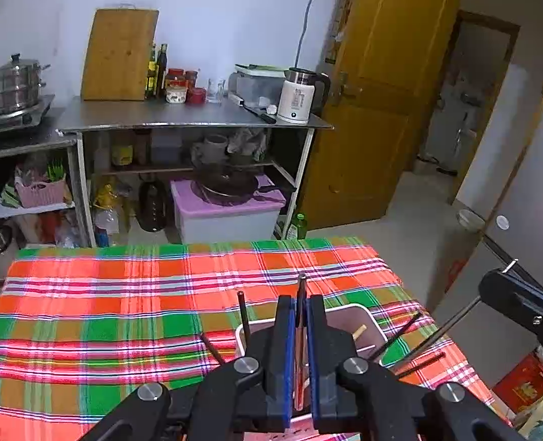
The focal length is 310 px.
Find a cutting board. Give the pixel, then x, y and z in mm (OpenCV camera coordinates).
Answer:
[119, 55], at (-712, -747, 1154)

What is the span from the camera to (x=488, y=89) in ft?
9.140

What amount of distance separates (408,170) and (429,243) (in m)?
1.456

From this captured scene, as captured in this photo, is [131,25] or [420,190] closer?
[131,25]

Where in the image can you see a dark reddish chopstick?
(301,287)

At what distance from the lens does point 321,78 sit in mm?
1248

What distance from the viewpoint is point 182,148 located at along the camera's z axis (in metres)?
1.518

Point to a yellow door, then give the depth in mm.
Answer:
[387, 72], 1487 mm

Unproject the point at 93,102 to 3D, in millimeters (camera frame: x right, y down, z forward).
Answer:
(-820, -530, 1172)

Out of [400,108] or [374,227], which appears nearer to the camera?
[400,108]

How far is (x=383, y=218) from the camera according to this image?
2261 mm

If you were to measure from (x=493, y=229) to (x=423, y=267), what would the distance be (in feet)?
3.018

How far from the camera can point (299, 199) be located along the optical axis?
178.1 cm

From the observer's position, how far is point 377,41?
4.375ft

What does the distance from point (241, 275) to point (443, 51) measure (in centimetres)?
194.3

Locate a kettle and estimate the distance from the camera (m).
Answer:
(299, 100), 1.268 m

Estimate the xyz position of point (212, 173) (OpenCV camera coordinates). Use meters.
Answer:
(-0.286, -0.226, 1.481)

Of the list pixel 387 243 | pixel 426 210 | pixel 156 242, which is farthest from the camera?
pixel 426 210

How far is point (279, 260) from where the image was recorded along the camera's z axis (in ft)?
1.929

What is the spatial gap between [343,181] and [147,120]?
3.897 ft

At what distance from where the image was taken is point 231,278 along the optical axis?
20.66 inches

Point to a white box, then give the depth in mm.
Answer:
(369, 317), 315 mm

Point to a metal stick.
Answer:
[451,323]
